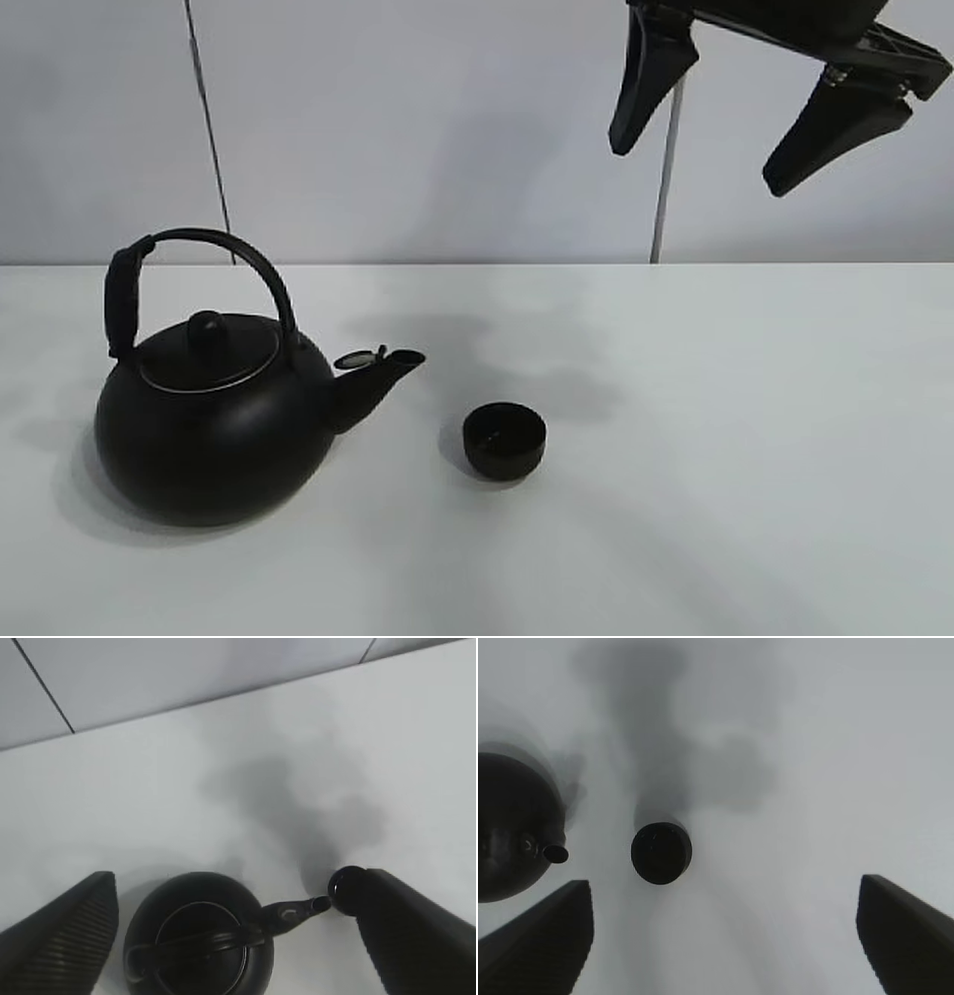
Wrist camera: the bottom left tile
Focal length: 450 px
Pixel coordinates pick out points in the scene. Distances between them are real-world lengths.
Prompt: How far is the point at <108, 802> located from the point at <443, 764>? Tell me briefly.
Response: 0.353 m

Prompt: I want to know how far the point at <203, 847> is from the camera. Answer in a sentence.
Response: I'd estimate 0.426 m.

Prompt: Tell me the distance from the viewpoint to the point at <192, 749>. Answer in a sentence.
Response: The depth is 0.462 m.

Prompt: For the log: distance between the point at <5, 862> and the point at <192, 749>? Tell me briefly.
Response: Approximately 0.202 m.

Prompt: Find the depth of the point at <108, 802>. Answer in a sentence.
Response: I'd estimate 0.435 m.

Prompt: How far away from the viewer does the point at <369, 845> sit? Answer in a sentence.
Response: I'd estimate 0.445 m.

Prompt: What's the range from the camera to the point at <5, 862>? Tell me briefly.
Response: Roughly 0.406 m from the viewpoint.

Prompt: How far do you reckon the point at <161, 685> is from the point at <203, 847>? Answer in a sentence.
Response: It comes to 0.176 m.

